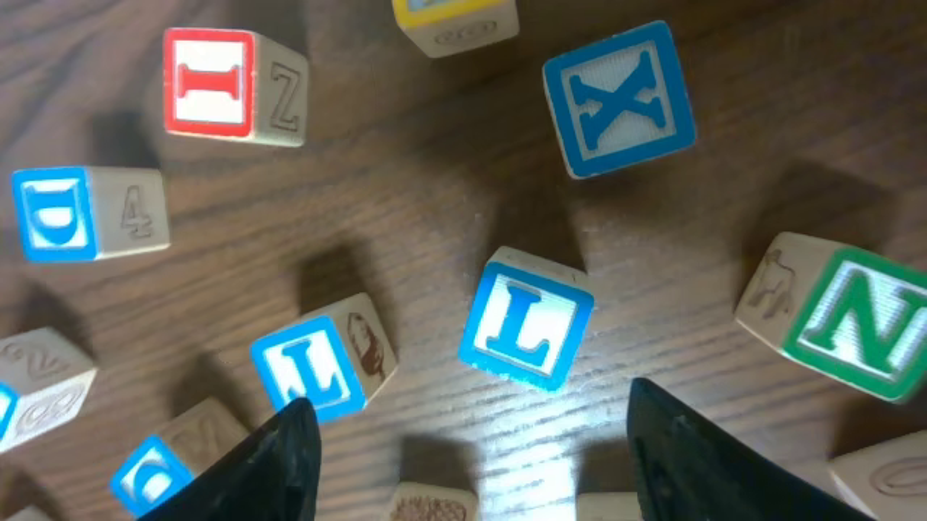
Is it true that the blue-topped cube @ (613,81) is anywhere but the right half of the image? No.
The blue-topped cube @ (613,81) is not as close as the white cube @ (47,369) to which side edge of the photo, left or right? Left.
